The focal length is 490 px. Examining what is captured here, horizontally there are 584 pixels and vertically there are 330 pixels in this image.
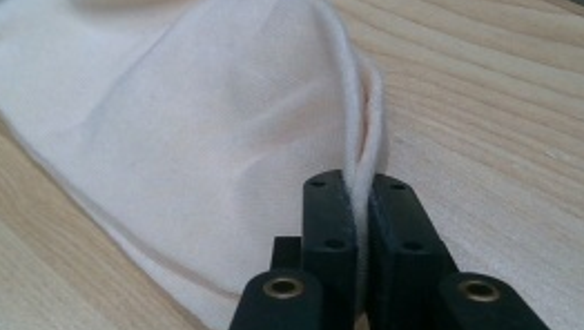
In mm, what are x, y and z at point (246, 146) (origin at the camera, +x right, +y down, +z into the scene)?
(-11, -4, 118)

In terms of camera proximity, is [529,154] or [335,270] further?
[529,154]

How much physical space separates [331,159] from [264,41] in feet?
0.124

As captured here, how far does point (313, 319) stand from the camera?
6.3 centimetres

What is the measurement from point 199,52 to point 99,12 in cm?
5.2

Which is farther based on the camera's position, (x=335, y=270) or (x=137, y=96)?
(x=137, y=96)

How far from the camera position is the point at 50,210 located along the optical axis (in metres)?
0.136

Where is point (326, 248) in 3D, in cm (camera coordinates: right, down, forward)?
(0.6, 1.3, 7.6)

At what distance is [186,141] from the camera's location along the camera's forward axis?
0.124 meters

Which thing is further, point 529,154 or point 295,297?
point 529,154

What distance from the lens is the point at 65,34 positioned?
16.3 cm

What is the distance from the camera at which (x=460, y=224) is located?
0.397 feet

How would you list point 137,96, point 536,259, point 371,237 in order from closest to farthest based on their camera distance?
point 371,237
point 536,259
point 137,96

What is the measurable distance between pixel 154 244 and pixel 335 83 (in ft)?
0.182

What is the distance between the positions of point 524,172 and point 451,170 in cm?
1.9

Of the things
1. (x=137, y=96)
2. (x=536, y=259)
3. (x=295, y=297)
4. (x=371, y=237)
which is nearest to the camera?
(x=295, y=297)

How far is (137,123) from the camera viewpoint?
131mm

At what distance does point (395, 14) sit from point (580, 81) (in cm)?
6.1

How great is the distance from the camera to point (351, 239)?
3.06 inches

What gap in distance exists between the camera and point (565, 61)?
14.5 cm

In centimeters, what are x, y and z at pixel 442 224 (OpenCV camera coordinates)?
(3.9, 1.5, 12.2)

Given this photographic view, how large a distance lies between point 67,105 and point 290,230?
8.5 centimetres

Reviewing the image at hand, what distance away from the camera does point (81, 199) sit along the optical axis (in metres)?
0.129
